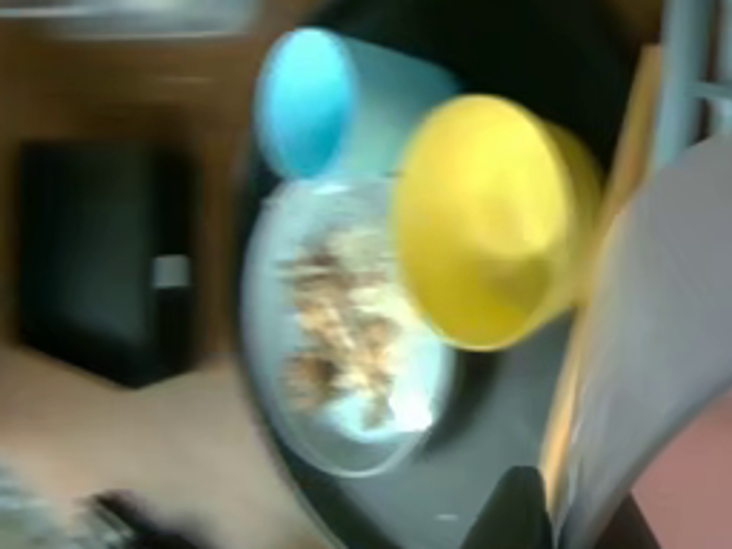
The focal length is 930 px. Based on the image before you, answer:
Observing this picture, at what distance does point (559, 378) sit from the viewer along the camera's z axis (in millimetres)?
461

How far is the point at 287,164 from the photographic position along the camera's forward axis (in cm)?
48.7

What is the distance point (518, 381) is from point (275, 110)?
0.188 metres

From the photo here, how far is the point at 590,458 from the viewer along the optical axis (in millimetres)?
82

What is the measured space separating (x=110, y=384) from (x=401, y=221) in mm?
367

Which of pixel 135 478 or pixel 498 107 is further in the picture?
pixel 135 478

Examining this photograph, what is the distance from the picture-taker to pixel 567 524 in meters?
0.078

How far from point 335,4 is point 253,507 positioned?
0.354 meters

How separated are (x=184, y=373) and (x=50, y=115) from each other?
33.1cm

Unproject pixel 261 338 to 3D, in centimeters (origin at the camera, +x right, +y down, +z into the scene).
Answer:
(-6.3, 4.0, 63.5)

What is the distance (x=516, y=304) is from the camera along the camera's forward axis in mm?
468

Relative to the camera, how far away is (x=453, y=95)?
494 mm

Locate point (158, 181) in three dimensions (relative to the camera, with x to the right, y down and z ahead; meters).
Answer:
(-0.145, -0.069, 0.713)

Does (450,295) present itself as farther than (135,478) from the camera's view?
No

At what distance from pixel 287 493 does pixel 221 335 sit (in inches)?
5.00

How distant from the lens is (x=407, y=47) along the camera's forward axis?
538 millimetres

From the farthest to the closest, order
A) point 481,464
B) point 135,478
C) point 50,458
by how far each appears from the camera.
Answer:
point 50,458 → point 135,478 → point 481,464

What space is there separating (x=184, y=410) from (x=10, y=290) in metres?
0.239

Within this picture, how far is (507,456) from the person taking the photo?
0.494 m

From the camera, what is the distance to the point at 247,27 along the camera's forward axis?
2.197 feet

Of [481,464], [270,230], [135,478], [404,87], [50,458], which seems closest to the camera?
[404,87]

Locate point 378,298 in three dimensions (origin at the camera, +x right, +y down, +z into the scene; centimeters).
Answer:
(1.0, 1.3, 54.6)

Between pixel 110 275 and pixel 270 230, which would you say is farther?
pixel 110 275
